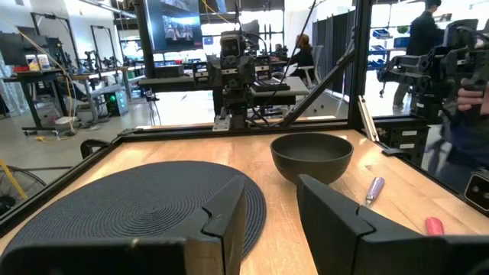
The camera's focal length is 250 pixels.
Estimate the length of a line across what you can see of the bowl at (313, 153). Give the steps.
Actual size ≈ 12.4 cm
Opposite edges: (272, 157), (349, 159)
Apparent size = √((349 - 272)² + (159 - 157)²) = 77 px
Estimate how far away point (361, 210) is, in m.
0.071
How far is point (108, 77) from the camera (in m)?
4.750
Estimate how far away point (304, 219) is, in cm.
9.6
